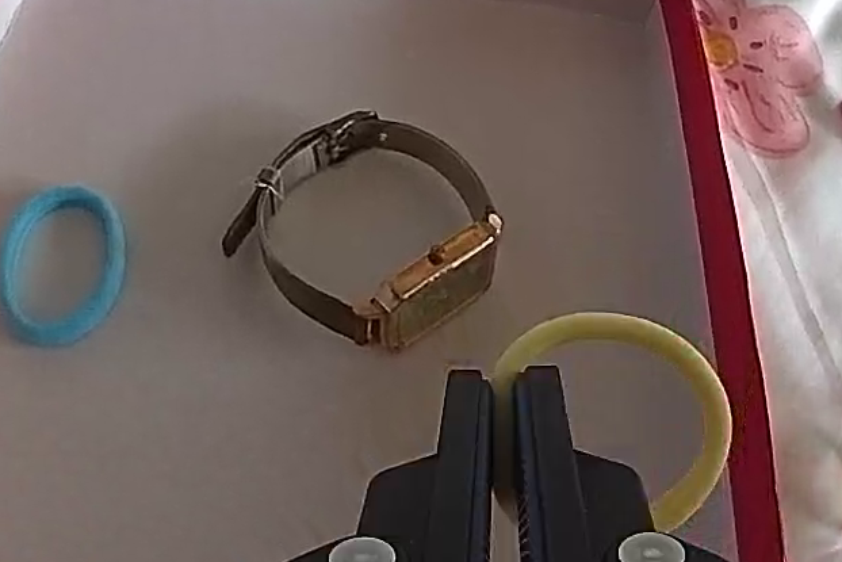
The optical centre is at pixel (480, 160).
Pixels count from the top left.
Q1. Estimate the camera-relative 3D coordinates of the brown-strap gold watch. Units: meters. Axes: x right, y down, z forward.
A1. -0.015, 0.024, 0.181

